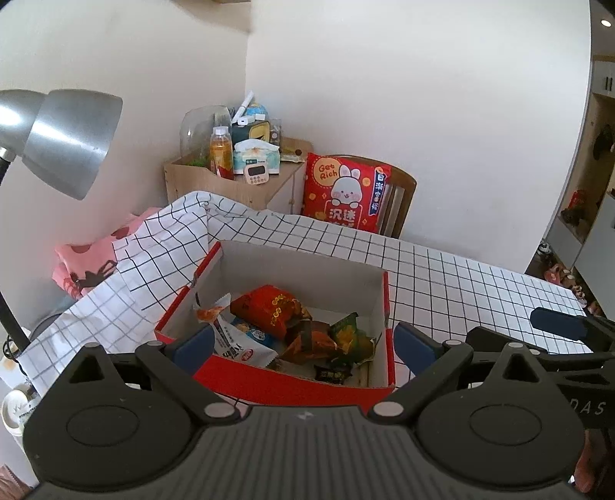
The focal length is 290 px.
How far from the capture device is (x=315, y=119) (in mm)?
1151

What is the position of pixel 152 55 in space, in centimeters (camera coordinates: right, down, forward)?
(-41.0, -54.0, 54.9)

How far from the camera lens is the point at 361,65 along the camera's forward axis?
3.192ft

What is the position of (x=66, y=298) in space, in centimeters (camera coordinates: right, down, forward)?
(-48.8, 8.6, 43.4)

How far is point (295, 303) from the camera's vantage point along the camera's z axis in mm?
430

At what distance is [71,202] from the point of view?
47.3 centimetres

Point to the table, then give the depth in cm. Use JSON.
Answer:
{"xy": [461, 277], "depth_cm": 60.4}

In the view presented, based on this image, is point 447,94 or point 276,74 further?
point 276,74

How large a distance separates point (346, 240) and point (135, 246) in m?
0.48

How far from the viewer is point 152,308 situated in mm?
449

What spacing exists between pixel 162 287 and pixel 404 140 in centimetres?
107.5

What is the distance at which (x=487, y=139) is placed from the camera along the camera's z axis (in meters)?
0.99

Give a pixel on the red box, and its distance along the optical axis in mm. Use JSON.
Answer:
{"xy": [291, 385], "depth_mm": 281}

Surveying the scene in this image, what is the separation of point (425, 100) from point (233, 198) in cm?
87.4

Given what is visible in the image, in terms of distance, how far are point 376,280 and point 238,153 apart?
0.65 meters

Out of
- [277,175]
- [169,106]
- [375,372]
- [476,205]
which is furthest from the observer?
[476,205]

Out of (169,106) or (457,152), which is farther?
(457,152)

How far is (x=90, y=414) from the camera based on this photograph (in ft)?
0.15

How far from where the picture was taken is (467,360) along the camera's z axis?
0.08 metres
